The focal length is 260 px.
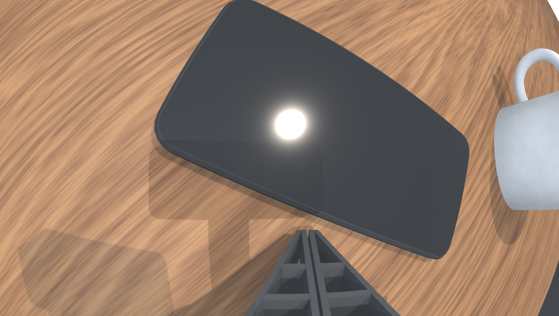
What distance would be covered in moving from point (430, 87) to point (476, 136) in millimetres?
54

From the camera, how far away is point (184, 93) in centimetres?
8.8

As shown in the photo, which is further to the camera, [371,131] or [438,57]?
[438,57]

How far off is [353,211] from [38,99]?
143 millimetres

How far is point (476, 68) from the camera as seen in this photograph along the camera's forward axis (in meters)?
0.156

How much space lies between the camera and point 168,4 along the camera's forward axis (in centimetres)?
9.7

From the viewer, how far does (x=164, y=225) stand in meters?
0.088

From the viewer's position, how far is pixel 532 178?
119 millimetres

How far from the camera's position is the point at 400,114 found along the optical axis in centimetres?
11.3

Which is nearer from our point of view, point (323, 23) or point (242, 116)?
point (242, 116)

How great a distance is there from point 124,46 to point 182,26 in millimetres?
27

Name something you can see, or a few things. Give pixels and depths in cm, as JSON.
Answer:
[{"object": "phone", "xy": [316, 130], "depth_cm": 10.0}, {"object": "mug", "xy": [529, 143], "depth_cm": 11.9}]

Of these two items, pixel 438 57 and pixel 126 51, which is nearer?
pixel 126 51

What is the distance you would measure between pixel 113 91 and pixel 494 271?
26.2cm

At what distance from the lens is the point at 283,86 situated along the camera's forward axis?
98 millimetres

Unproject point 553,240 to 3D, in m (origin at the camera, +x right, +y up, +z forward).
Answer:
(0.353, -0.107, 0.191)

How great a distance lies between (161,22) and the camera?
0.314ft

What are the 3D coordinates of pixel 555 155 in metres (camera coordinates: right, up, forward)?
(0.175, 0.001, 0.099)
